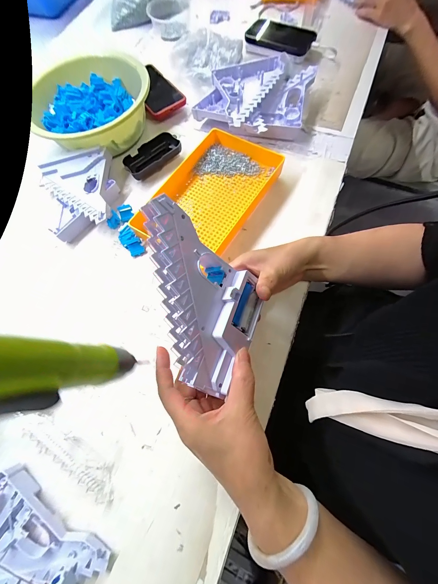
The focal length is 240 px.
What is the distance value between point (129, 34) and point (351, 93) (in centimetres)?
57.9

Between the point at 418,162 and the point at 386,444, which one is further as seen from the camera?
the point at 418,162

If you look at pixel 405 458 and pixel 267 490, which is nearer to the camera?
pixel 405 458

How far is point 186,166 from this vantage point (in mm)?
428

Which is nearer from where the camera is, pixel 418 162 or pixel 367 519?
pixel 367 519

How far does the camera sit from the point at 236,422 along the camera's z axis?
209mm

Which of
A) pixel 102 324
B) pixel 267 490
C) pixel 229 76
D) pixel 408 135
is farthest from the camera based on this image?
pixel 408 135

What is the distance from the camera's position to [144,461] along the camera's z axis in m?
0.297

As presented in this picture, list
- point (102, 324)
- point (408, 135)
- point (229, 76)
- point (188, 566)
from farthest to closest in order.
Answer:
1. point (408, 135)
2. point (229, 76)
3. point (102, 324)
4. point (188, 566)

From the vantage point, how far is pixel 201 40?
504 mm

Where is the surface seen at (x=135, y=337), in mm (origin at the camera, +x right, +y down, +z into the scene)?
(-121, 66, 347)

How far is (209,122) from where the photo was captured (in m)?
0.470

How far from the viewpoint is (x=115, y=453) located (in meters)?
0.300

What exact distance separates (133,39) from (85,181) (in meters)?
0.511

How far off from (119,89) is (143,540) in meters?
0.736

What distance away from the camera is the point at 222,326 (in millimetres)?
239

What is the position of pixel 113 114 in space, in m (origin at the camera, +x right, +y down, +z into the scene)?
(-0.202, -0.339, 0.458)

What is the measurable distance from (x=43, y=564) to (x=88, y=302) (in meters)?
0.305

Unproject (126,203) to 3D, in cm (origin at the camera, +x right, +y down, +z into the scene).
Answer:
(-16.8, -16.1, 43.3)

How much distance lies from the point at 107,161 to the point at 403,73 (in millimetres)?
990

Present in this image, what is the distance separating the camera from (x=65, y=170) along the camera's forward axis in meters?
0.420

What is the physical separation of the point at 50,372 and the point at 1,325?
0.316 metres

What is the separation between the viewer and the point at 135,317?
36.1 cm
